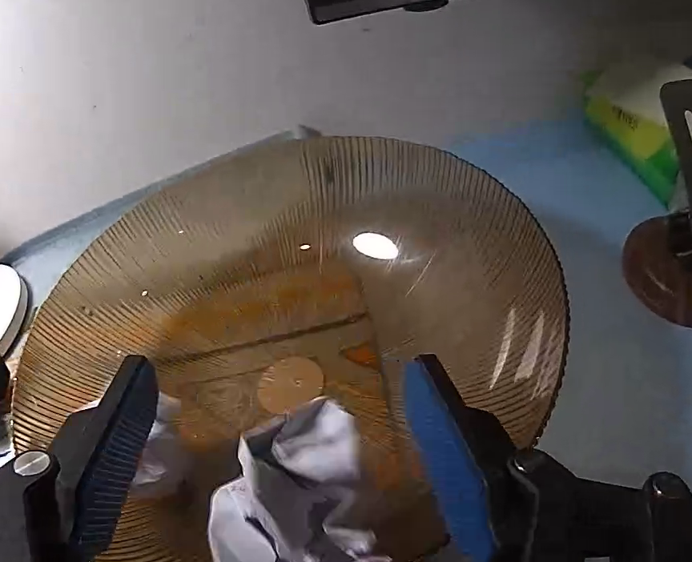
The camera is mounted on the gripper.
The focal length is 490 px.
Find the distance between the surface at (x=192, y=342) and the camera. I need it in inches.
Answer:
11.9 inches
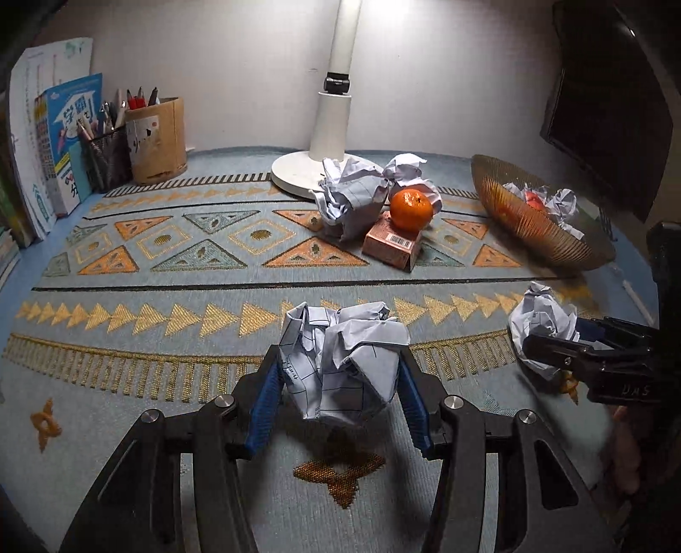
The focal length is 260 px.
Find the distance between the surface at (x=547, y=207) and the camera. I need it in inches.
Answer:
10.7 inches
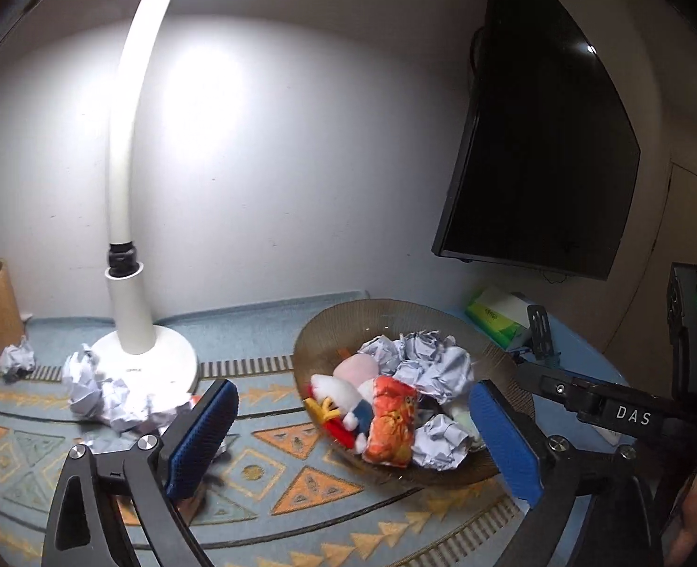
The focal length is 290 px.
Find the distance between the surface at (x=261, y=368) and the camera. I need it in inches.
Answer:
13.0 inches
